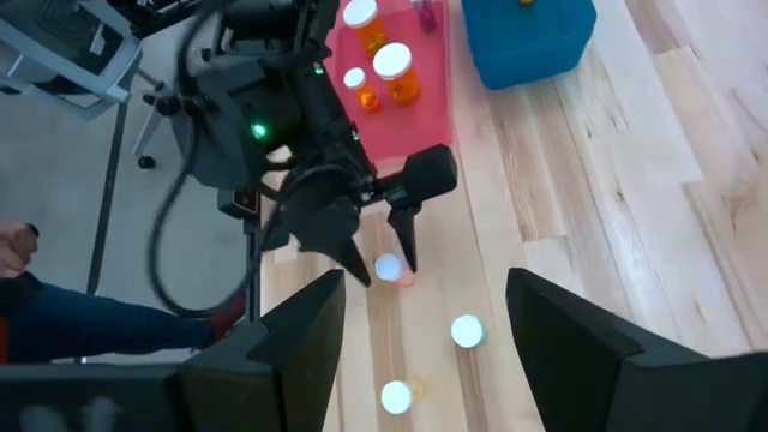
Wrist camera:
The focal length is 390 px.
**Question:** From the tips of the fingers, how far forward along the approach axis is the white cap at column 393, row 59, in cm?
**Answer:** 39.3 cm

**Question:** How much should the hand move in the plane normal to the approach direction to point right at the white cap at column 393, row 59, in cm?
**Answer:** left 0.2 cm, up 7.2 cm

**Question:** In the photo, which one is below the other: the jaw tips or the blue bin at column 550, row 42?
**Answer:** the jaw tips

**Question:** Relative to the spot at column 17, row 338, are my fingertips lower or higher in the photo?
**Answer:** higher

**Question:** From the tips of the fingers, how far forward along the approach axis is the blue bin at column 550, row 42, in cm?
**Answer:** 34.0 cm

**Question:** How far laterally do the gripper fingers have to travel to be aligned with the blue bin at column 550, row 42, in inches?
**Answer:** right 6.2 in

